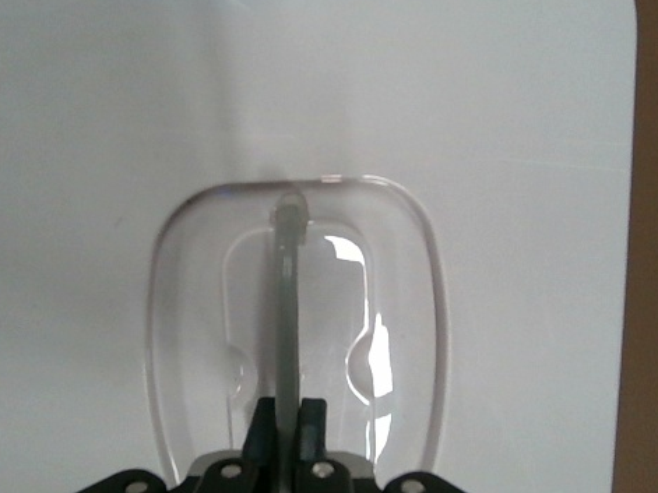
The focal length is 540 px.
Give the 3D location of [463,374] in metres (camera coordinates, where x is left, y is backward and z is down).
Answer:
(-0.049, -0.197, 0.047)

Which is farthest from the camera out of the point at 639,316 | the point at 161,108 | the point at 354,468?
the point at 639,316

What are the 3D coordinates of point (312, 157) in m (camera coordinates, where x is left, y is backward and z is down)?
(0.005, -0.173, -0.029)

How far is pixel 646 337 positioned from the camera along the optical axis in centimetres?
36.8

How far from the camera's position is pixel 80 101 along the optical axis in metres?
0.159

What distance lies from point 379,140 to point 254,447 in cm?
10.0

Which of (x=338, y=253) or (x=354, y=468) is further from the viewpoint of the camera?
(x=338, y=253)

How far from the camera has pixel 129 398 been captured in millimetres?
177

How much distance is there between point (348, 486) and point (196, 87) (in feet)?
0.389

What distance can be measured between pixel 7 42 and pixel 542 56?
6.48 inches

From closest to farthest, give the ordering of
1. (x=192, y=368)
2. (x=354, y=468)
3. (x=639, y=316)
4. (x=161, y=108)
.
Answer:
(x=354, y=468), (x=161, y=108), (x=192, y=368), (x=639, y=316)

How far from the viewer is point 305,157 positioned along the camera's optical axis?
0.567ft

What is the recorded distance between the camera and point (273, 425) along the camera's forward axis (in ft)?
0.475

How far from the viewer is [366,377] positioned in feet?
0.654

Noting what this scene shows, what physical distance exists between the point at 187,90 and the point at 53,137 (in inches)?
1.66

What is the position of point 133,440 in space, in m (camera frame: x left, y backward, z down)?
(0.065, -0.179, 0.065)

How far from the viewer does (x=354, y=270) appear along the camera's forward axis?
0.190 metres

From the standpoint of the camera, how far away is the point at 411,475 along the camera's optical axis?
0.374ft

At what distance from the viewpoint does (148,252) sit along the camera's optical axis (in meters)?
0.171

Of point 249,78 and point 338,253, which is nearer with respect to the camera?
point 249,78

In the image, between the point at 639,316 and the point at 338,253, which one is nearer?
the point at 338,253

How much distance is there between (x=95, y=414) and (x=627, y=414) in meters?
0.354

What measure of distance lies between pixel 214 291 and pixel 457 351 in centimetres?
8.9
